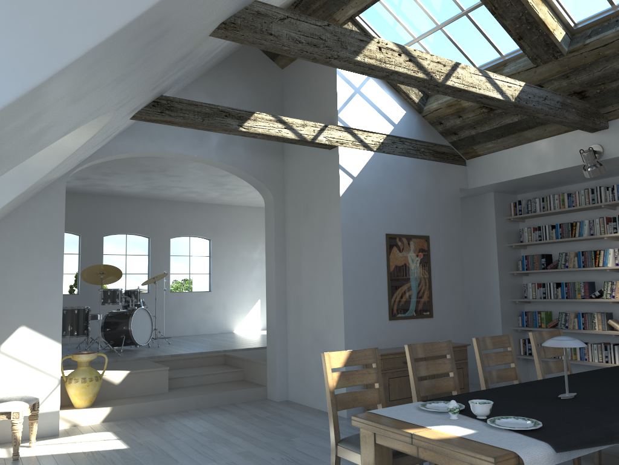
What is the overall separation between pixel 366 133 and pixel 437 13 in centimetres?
154

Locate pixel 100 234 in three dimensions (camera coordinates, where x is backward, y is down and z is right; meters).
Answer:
(-10.88, 0.03, -4.25)

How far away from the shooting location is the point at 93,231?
1082 cm

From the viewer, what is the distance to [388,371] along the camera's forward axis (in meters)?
5.92

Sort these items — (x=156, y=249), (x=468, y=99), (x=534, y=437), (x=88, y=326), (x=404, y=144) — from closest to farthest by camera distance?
(x=534, y=437) < (x=468, y=99) < (x=404, y=144) < (x=88, y=326) < (x=156, y=249)

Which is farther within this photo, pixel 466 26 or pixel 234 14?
pixel 466 26

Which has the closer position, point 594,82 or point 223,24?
point 223,24

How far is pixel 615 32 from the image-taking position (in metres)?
4.94

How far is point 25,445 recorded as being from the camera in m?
5.16

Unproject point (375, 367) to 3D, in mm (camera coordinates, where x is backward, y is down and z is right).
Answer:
(-3743, 939, 462)

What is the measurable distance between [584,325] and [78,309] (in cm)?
729

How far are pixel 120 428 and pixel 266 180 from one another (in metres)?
3.46

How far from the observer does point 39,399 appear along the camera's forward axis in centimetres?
546

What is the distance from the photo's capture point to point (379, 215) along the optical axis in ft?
21.4

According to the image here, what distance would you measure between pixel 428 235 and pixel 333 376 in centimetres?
378

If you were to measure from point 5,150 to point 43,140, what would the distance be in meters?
0.47

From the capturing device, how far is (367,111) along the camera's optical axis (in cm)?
658

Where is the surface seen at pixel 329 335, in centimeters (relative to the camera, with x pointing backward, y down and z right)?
(-629, 120, 24)

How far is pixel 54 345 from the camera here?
559 cm

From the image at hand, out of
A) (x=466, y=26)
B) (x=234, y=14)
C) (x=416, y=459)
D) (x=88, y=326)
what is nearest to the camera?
(x=416, y=459)

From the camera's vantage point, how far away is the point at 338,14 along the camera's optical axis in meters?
6.18

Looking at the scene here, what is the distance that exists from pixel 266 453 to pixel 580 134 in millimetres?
4831

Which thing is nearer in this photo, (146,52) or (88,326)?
(146,52)
